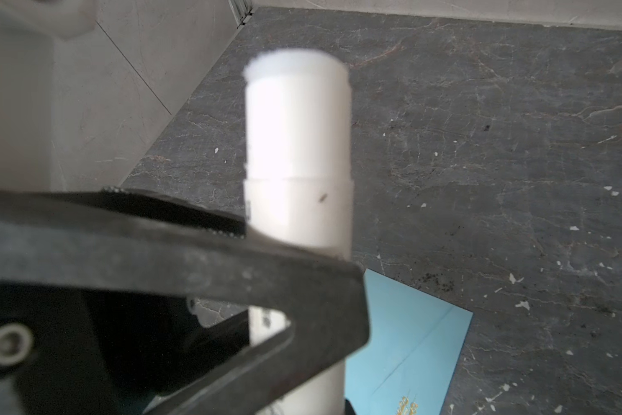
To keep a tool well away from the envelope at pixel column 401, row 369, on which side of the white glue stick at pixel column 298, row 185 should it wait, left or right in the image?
left
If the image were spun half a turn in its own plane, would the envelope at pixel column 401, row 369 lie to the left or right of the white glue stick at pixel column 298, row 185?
left
